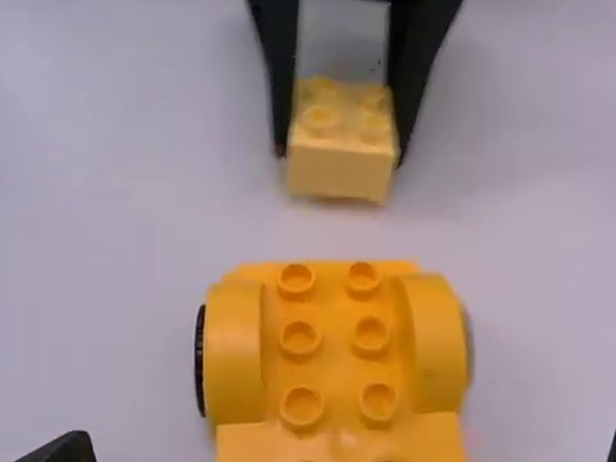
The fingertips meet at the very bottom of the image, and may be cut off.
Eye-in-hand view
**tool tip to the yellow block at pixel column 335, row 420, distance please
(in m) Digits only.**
0.016

